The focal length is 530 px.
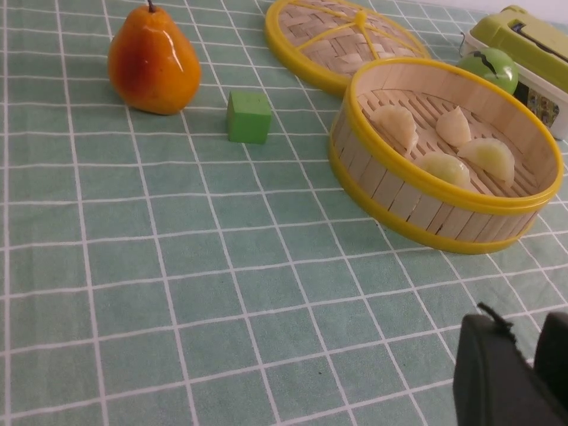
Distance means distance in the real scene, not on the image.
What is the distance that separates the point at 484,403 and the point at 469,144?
18.78 inches

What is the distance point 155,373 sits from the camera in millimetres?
333

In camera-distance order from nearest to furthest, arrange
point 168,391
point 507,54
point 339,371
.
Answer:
point 168,391
point 339,371
point 507,54

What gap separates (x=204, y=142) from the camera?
19.73 inches

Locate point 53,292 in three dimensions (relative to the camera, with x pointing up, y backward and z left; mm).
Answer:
(-51, -354, 148)

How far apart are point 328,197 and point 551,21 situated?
74.9 centimetres

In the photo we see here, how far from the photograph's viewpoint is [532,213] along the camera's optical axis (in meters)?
0.478

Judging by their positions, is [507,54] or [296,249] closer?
[296,249]

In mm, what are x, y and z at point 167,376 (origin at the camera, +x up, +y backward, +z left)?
(-101, -334, 72)

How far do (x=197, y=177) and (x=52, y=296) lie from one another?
6.28 inches

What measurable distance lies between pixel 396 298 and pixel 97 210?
24.2 centimetres

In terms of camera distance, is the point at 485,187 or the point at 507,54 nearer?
the point at 485,187

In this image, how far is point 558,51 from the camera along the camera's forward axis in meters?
0.624

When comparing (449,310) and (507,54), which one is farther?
(507,54)

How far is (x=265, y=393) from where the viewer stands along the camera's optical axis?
0.342 meters

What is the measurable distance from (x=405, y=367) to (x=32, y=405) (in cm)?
24.2

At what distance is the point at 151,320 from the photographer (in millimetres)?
358

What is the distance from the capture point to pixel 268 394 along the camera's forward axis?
0.342m

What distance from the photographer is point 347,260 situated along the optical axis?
0.446 m

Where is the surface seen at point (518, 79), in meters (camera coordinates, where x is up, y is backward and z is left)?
(0.162, -0.641, -0.284)

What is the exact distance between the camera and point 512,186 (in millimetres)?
516

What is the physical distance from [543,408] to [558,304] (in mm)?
457

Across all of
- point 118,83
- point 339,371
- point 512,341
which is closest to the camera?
point 512,341
